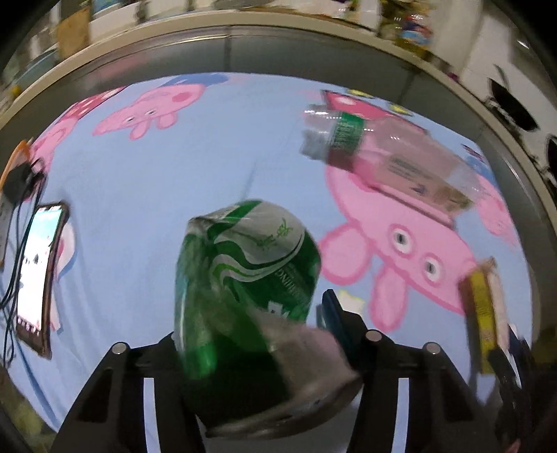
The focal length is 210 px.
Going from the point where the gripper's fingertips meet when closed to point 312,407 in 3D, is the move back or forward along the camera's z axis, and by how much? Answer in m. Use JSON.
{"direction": "back", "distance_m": 0.071}

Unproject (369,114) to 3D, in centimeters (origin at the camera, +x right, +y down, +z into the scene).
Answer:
(14.9, -19.6, 26.9)

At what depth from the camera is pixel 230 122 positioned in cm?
21.6

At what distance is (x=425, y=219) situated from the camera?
0.188 m

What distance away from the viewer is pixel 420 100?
593 mm

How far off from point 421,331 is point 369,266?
79mm

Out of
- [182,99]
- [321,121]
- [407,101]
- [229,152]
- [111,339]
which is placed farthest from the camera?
[407,101]

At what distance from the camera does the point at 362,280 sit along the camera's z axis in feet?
0.501

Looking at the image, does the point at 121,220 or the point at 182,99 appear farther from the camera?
the point at 182,99

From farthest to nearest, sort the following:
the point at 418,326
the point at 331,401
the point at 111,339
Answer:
the point at 418,326 > the point at 111,339 > the point at 331,401

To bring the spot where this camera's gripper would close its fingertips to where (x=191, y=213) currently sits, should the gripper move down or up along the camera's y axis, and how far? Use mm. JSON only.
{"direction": "up", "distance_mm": 55}

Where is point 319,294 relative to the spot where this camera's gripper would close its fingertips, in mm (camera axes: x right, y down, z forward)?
(32, 4, 14)

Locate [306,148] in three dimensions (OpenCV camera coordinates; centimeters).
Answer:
(3.2, -9.4, 20.7)

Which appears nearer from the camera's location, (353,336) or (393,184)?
(353,336)

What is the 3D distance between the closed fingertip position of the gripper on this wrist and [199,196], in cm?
10.2

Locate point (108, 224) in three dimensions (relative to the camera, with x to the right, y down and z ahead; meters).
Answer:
(-0.147, -0.014, 0.147)

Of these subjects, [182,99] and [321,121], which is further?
[182,99]

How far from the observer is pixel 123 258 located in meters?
0.138

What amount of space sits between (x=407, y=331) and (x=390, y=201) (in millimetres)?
125

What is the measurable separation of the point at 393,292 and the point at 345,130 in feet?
0.473

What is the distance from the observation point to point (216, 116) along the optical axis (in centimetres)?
22.0

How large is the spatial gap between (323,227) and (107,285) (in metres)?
0.181

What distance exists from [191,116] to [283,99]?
0.422 ft

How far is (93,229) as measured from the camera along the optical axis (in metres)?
0.143

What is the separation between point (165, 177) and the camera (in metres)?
0.173

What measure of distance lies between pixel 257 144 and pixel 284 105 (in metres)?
0.100

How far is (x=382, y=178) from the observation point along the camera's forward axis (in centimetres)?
17.9
